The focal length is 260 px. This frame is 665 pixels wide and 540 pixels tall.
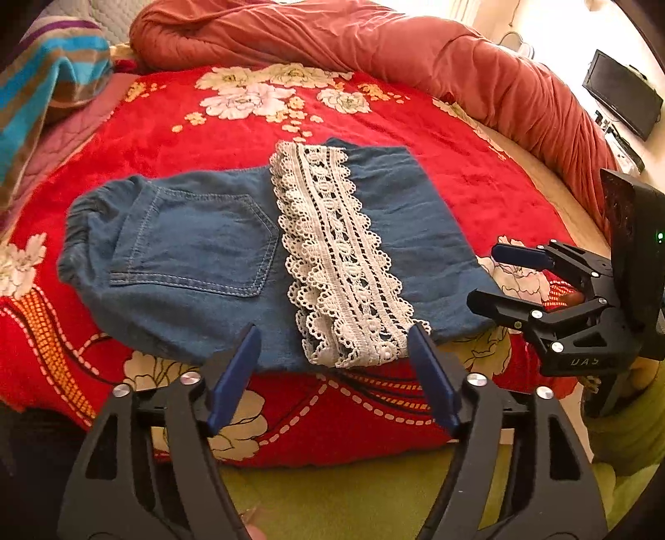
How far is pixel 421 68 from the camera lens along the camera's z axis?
491 mm

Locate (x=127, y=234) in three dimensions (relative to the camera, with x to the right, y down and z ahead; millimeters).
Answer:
(-132, -20, 126)

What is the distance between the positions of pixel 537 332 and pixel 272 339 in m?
0.15

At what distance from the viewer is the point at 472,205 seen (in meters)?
0.29

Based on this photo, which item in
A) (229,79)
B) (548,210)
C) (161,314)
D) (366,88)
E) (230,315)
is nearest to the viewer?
(161,314)

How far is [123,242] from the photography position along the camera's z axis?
0.12 metres

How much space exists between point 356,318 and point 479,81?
78.6cm

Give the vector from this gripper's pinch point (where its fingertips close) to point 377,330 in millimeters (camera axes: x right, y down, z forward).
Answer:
(26, 2, 12)

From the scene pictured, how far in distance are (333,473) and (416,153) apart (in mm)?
396

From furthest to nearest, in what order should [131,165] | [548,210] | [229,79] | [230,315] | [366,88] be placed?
1. [366,88]
2. [229,79]
3. [548,210]
4. [131,165]
5. [230,315]

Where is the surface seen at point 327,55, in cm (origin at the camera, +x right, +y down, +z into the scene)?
(-1.2, -51.5, 46.8)

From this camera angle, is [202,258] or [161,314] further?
[202,258]

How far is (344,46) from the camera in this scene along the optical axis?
0.46 m

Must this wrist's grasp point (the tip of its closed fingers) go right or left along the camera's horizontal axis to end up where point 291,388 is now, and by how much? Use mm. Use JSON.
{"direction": "left", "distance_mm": 24}

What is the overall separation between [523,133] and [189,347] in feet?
2.98

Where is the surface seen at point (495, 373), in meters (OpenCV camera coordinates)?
(0.136, 0.090, 0.168)

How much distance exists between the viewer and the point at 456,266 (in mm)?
203

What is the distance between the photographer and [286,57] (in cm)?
47.4

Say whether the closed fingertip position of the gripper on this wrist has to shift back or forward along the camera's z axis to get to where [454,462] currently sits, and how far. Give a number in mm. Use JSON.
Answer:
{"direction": "back", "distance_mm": 86}

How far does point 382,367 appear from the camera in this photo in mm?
154

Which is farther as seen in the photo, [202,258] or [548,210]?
[548,210]

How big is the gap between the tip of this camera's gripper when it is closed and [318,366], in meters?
0.03

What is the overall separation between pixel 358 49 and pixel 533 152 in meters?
0.62

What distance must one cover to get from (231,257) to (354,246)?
0.283ft

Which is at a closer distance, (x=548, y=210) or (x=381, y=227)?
(x=381, y=227)

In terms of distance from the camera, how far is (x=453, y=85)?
0.53 metres

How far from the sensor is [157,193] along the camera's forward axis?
161 millimetres
